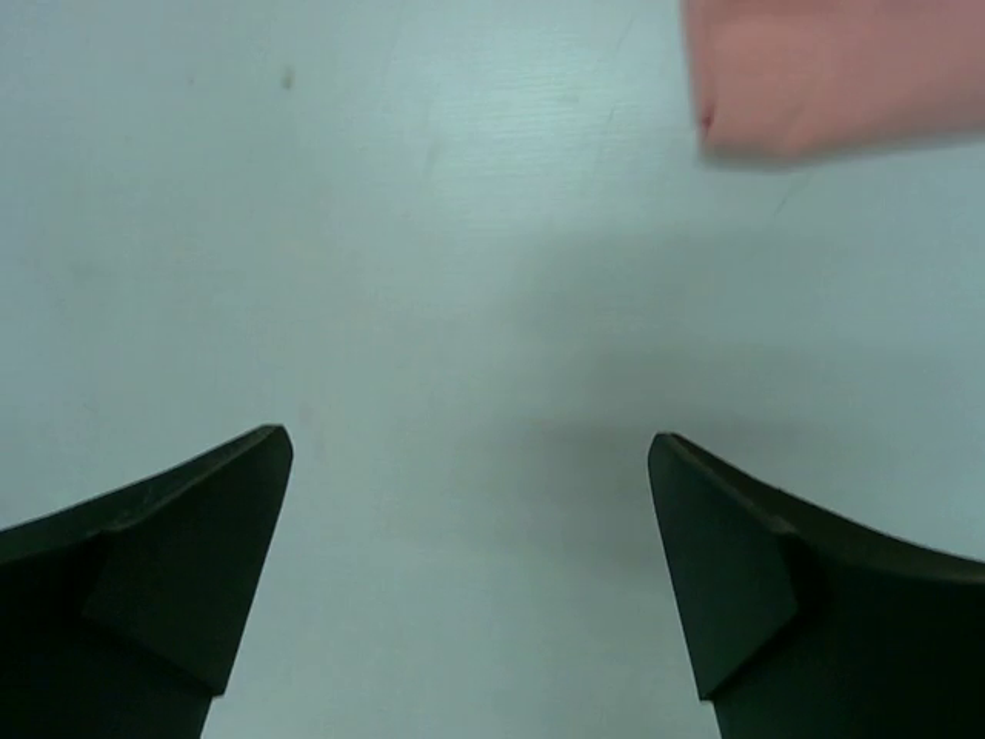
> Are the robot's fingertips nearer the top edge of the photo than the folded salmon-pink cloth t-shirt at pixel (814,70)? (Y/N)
N.
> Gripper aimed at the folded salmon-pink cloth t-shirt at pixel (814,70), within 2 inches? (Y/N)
N
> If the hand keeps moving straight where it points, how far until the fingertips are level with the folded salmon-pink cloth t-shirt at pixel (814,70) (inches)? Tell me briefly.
It's 7.2 inches.
